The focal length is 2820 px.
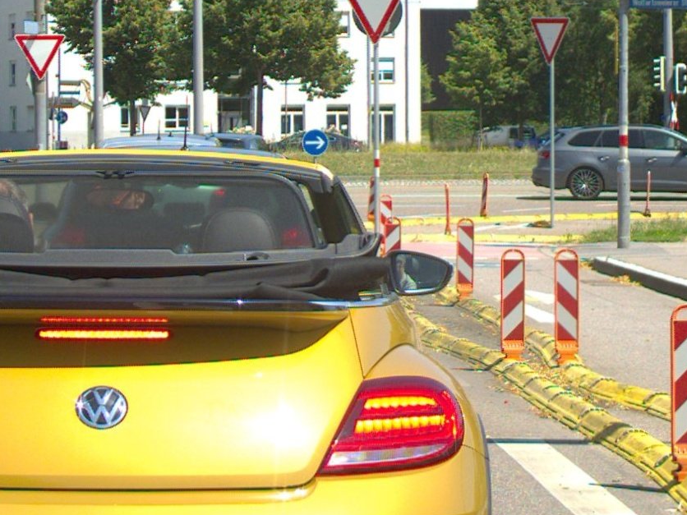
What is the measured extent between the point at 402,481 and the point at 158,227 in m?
1.39

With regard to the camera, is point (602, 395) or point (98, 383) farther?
point (602, 395)

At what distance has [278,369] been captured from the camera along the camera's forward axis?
20.2ft

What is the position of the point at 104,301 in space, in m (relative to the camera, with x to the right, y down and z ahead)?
(-0.53, 0.10, 6.22)

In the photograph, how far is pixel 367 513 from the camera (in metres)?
6.05

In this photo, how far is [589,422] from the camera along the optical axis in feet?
47.6

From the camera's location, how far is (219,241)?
733cm

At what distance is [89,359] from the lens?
20.3ft

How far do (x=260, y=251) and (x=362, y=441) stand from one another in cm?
134

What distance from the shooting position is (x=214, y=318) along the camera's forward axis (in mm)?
6254

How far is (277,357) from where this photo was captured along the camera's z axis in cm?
618

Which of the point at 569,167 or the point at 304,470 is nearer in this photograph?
the point at 304,470

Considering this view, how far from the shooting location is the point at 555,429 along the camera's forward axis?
47.5 ft

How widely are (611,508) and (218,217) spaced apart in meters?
4.56

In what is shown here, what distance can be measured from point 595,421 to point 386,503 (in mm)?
8594

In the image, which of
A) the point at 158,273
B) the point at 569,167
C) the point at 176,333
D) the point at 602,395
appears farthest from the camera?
the point at 569,167

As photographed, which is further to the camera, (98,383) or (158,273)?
(158,273)

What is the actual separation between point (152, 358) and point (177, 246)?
1.18 m

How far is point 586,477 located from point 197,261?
5.45m

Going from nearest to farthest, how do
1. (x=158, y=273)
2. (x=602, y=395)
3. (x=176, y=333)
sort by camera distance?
1. (x=176, y=333)
2. (x=158, y=273)
3. (x=602, y=395)

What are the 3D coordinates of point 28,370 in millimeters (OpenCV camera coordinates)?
(-682, 244, 6083)

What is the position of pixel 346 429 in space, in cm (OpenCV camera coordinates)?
(1, 36, 601)

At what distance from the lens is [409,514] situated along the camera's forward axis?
6.04 meters
